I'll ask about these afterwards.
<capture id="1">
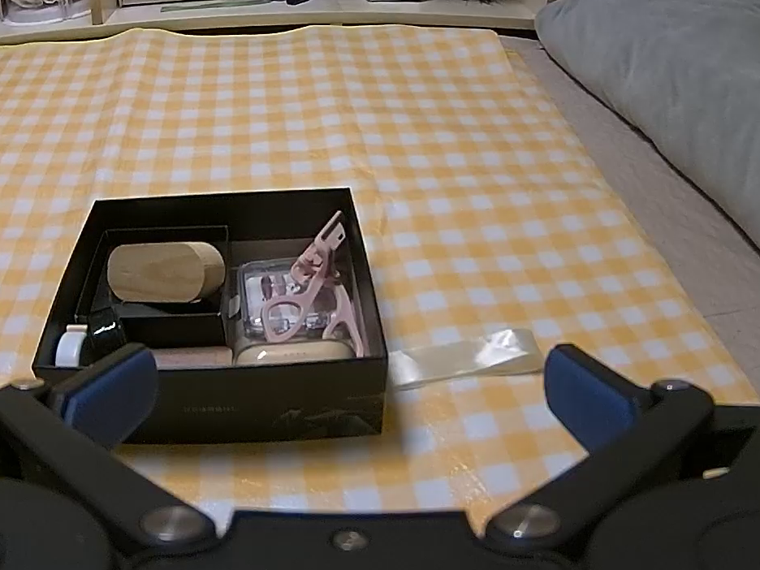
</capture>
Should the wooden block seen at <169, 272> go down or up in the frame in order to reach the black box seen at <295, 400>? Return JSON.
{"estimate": "down"}
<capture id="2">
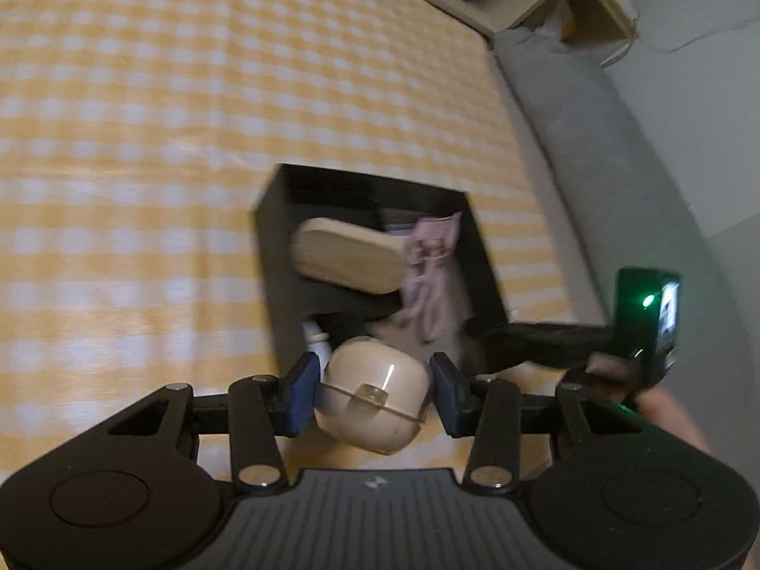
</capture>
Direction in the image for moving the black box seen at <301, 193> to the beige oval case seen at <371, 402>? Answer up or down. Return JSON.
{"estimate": "down"}
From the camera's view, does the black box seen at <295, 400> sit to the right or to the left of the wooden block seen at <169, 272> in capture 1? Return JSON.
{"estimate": "right"}
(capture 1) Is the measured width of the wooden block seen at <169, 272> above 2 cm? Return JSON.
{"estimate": true}
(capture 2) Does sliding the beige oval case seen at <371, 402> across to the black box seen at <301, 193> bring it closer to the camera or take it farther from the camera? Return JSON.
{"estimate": "farther"}
